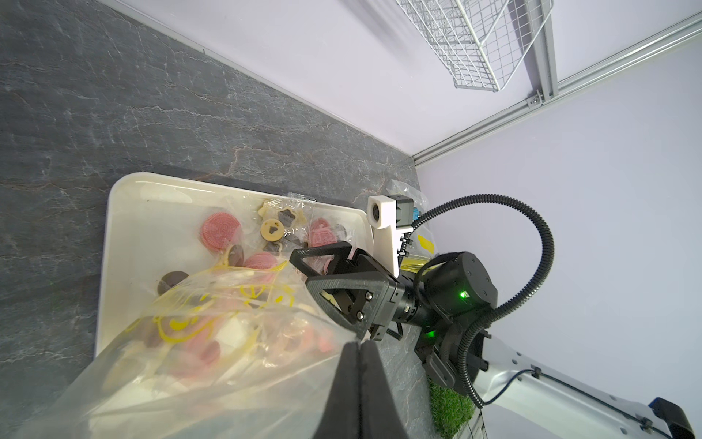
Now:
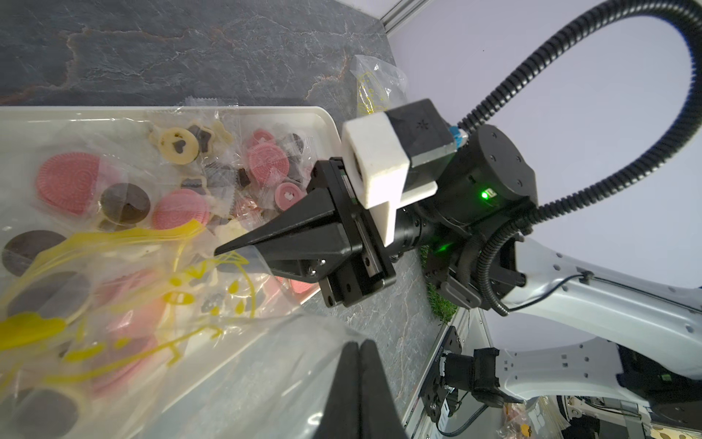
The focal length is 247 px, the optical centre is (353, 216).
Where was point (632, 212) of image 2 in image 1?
[634, 358]
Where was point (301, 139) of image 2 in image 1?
[346, 230]
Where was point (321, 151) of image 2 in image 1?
[359, 241]
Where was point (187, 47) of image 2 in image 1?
[290, 161]
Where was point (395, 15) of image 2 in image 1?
[423, 155]
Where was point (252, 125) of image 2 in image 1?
[317, 214]
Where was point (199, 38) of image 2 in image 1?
[298, 157]
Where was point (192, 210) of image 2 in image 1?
[272, 263]
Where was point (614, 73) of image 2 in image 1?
[597, 230]
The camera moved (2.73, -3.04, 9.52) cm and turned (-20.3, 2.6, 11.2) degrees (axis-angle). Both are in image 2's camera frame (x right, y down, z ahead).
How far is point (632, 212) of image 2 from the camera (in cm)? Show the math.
In image 1: (634, 358)
Lens distortion: small, but non-square pixels can throw off triangulation
Estimated depth ≈ 53.3 cm
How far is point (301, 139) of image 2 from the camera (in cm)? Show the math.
In image 1: (346, 230)
Lens distortion: small
Corrected for the turn = (346, 230) rotated by (20.3, -2.6, -11.2) degrees = (328, 143)
Shift in x = 328 − 301 = 27 px
Pixels from centre = 328 − 353 = -25 px
Depth = (focal length × move right − pixels from centre × move ahead) / shift = (247 × 2.73 − (-25) × 9.52) / 27 = (674.31 − (-238)) / 27 = 912.31 / 27 = 33.8 cm
